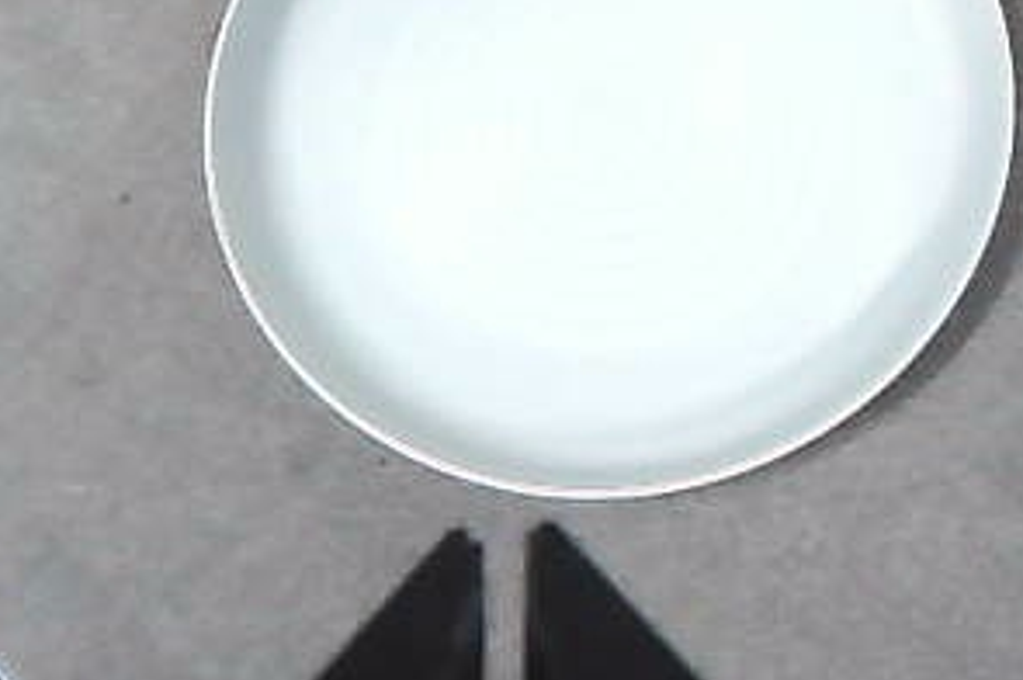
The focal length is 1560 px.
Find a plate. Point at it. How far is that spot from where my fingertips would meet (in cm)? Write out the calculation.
Where the fingertips would meet: pixel (508, 579), depth ≈ 12.3 cm
Plate: pixel (612, 88), depth ≈ 37.4 cm
Forward = object depth - fingertip depth = 37.4 - 12.3 = 25.1 cm
Right of the fingertips ≈ 2.7 cm
Down from the fingertips ≈ -5.7 cm
Straight-line distance = sqrt(forward^2 + right^2 + down^2) = sqrt(25.1^2 + 2.7^2 + (-5.7)^2) = 25.9 cm
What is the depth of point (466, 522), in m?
0.35
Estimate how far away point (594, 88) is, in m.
0.38
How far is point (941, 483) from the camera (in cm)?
33.6
